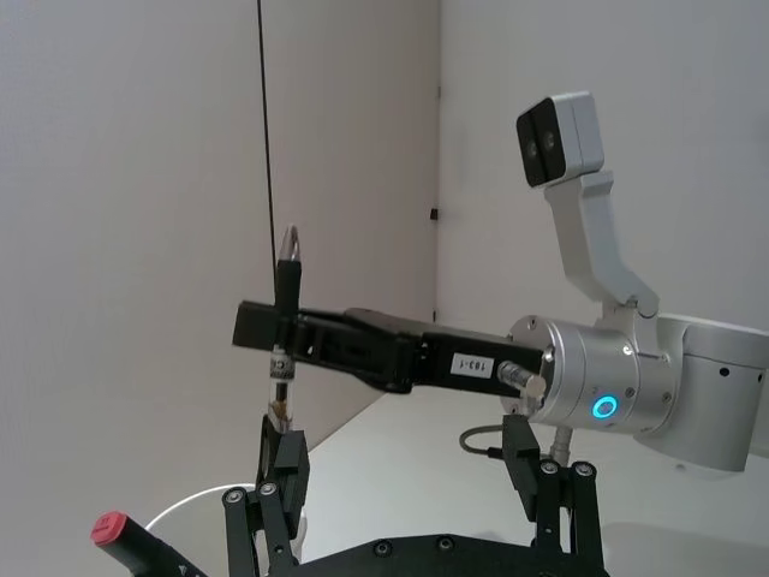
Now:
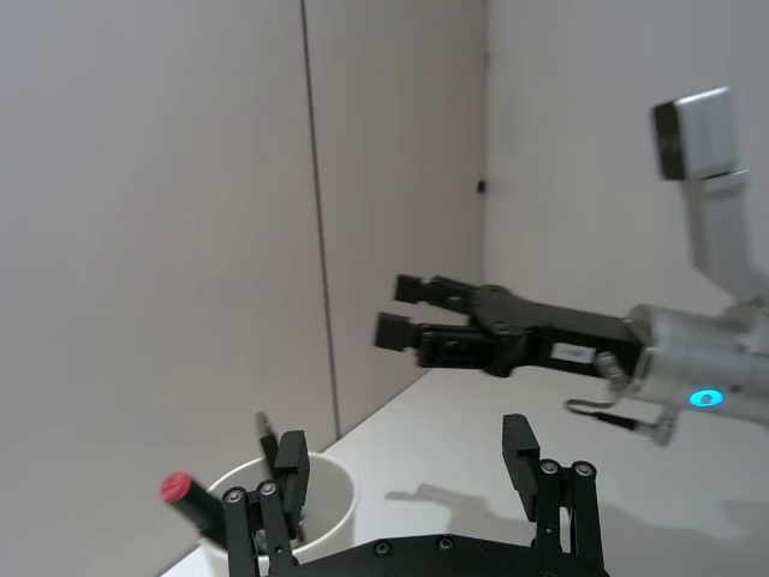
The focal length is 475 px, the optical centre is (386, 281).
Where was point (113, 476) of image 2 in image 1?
[38, 517]
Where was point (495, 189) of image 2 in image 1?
[447, 217]
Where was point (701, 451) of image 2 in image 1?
[638, 474]
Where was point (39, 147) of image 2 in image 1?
out of view
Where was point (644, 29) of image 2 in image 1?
[584, 75]
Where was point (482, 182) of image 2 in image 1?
[435, 210]
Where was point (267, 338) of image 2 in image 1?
[214, 365]
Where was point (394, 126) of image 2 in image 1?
[349, 155]
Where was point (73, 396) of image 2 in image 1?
out of view
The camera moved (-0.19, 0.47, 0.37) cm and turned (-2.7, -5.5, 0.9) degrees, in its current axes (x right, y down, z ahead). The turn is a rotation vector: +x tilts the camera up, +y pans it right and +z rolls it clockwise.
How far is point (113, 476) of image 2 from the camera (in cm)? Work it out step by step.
Match in image 1: (38, 517)
Lens distortion: small
Without the rotation = (38, 517) rotated by (2.7, 5.5, -0.9) degrees = (113, 481)
Parallax in y = 481 − 476 = 5 px, too small to triangulate
Estimated depth ≈ 32.1 cm
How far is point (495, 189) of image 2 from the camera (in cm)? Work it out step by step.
Match in image 1: (447, 217)
Lens distortion: small
Without the rotation = (447, 217) rotated by (2.7, 5.5, -0.9) degrees = (494, 191)
Parallax in y = 191 − 189 = 2 px, too small to triangulate
Estimated depth ≈ 76.2 cm
